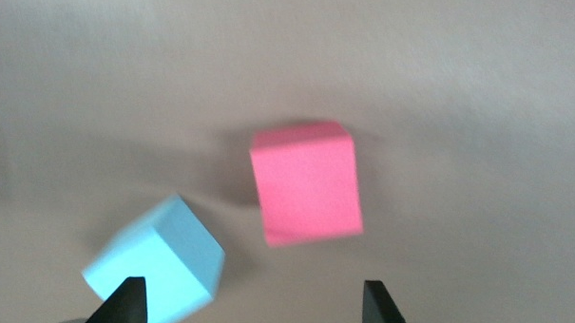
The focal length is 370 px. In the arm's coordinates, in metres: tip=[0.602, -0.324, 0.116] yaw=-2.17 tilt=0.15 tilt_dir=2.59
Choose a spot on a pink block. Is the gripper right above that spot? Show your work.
Pink block: at (304, 164)
Where the gripper would land: (261, 235)
Offset right in the picture ≈ 0.027 m
Offset up in the picture ≈ 0.044 m
Picture right, in the arm's axes = (cos(yaw), sin(yaw)) = (cos(-2.17), sin(-2.17)) = (-0.564, -0.826)
Picture up, in the arm's axes = (-sin(yaw), cos(yaw)) = (0.826, -0.564)
Move = offset right × picture right + offset up × picture up = 0.027 × (-0.564, -0.826) + 0.044 × (0.826, -0.564) = (0.021, -0.047) m
New position = tip + move = (0.602, -0.324) + (0.021, -0.047) = (0.623, -0.371) m
Distance to move = √(0.021² + (-0.047)²) = 0.051 m
Lined up (within 0.02 m)? 0.051 ≥ 0.02, so no
